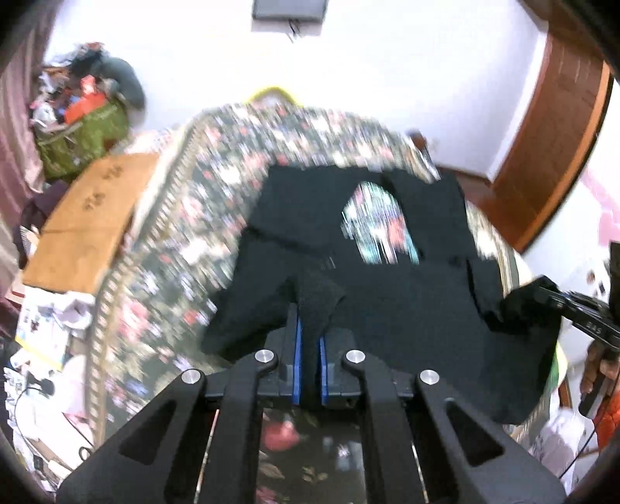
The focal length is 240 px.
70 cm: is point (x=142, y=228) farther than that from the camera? no
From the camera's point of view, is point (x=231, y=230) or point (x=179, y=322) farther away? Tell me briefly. It's point (x=231, y=230).
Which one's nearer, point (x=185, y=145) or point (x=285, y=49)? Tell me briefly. That's point (x=185, y=145).
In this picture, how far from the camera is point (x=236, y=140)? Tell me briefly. It's 57.6 cm away.
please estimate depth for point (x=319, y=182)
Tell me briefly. 37.4 cm or so.
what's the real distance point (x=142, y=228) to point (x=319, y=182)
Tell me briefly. Estimated: 32.6 cm.
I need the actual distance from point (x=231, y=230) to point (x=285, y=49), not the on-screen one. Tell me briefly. 130.3 cm or so.
